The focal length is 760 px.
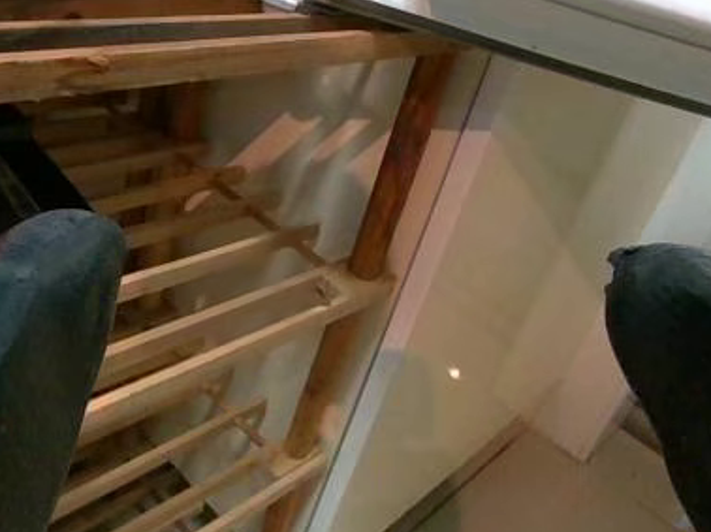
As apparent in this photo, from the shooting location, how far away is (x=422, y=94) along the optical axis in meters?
0.484

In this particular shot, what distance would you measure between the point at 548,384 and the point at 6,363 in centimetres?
100.4

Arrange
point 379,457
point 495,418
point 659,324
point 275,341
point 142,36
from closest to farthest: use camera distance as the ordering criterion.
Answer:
point 659,324 → point 142,36 → point 275,341 → point 379,457 → point 495,418

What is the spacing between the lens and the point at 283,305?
54.3 centimetres

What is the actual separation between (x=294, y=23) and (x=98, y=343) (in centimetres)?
29.0

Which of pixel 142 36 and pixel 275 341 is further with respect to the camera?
pixel 275 341

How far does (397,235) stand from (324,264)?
5.7 cm

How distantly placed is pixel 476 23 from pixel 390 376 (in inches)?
13.87

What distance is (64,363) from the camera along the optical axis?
0.259 ft

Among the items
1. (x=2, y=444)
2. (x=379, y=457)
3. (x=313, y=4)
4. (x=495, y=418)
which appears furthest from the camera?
(x=495, y=418)

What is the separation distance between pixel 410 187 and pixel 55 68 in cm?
31.6

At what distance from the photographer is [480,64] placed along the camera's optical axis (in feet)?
1.552

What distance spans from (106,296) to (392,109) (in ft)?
1.409

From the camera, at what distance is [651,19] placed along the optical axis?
300mm

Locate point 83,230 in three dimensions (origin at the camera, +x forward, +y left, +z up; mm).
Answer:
(90, 33, 4)

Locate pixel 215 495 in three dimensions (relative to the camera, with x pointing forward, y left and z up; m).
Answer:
(0.684, 0.124, -0.201)

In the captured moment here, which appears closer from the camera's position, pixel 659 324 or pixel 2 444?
pixel 2 444

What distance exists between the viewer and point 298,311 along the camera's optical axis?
55.6 cm

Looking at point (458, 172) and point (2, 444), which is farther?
point (458, 172)

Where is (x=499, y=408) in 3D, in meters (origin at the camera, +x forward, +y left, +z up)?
(0.911, -0.166, -0.163)

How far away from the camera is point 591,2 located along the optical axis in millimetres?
304

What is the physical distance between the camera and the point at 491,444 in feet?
3.211

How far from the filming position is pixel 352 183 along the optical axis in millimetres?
547
